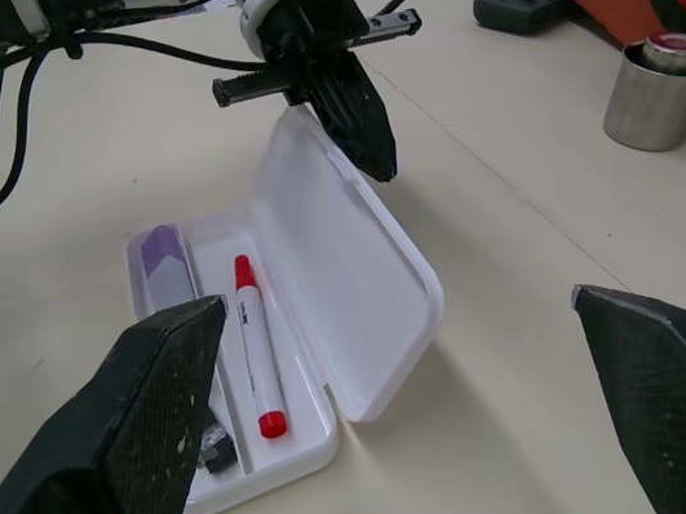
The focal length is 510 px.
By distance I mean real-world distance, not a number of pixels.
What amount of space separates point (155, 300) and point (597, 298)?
0.905 ft

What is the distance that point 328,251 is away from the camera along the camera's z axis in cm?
27.9

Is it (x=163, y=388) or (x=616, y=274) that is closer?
(x=163, y=388)

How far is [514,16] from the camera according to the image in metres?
0.592

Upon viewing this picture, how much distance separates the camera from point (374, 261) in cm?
24.4

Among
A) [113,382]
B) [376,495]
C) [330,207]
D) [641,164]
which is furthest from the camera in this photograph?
[641,164]

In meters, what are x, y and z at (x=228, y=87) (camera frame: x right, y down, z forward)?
(-0.060, -0.089, 0.266)

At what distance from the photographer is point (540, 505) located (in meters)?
0.226

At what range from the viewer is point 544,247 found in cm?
34.7

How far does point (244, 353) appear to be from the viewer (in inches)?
11.40

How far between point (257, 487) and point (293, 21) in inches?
8.84

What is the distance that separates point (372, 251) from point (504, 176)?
21.0 cm

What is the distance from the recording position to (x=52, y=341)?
30.8 centimetres

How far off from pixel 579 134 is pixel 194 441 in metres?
0.453

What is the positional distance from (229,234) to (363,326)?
0.153 meters

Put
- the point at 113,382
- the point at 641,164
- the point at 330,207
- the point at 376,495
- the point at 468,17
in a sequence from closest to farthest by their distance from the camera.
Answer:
1. the point at 113,382
2. the point at 376,495
3. the point at 330,207
4. the point at 641,164
5. the point at 468,17

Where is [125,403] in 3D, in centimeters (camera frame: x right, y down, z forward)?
(-2.7, 1.8, 6.3)

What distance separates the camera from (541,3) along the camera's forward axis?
0.591 m

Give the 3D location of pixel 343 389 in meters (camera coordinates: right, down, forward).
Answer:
(0.000, 0.066, 0.256)

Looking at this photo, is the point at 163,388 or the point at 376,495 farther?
the point at 376,495

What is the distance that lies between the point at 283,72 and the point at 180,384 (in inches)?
8.89

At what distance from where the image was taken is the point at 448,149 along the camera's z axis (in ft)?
1.438

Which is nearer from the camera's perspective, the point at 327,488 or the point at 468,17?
the point at 327,488
